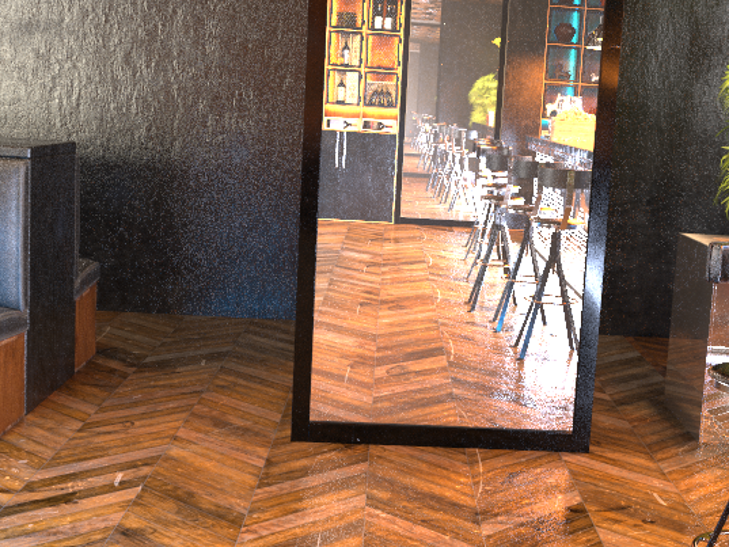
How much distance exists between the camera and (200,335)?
23.5 ft

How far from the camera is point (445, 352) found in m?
5.00

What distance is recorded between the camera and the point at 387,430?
5030mm

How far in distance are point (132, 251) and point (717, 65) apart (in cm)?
388

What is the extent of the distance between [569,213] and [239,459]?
1652 mm

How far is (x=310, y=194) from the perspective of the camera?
4899 millimetres

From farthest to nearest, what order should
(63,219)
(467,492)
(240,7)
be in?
(240,7) > (63,219) > (467,492)

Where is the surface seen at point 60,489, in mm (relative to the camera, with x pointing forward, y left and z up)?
(4356, 1060, -759)

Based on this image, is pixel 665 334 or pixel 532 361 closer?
pixel 532 361

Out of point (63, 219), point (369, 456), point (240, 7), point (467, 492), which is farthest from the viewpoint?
point (240, 7)

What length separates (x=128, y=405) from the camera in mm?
5534

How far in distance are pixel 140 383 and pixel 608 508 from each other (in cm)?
257

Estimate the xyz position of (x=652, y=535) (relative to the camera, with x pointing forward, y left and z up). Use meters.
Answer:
(4.06, -0.99, -0.90)

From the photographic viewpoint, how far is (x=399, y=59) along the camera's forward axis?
15.9ft

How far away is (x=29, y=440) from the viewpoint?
494cm

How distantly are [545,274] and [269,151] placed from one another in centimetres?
310

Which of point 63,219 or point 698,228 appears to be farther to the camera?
point 698,228

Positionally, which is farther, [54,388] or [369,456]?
[54,388]

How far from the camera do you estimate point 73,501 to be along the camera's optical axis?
13.9ft

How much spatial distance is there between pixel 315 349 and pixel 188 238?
291 centimetres

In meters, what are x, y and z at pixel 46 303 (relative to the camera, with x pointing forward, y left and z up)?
(5.53, 1.40, -0.13)

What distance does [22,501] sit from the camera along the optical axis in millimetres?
4219

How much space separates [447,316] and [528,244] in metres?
0.45
